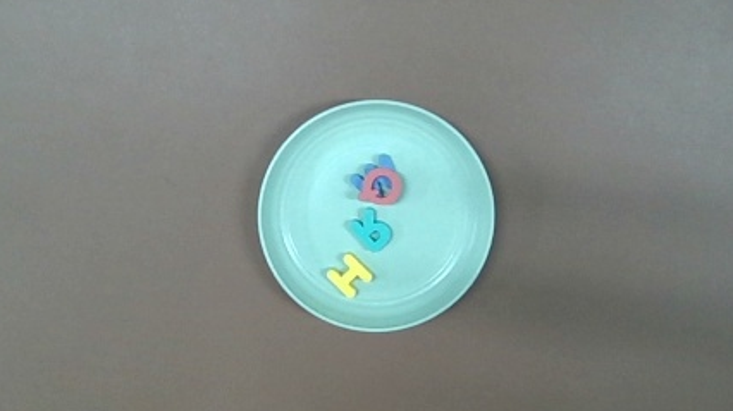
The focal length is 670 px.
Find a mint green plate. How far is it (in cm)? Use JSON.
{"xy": [432, 260], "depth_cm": 59.0}
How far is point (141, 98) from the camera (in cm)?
57.2
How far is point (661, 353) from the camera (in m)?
0.611
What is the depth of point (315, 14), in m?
0.559
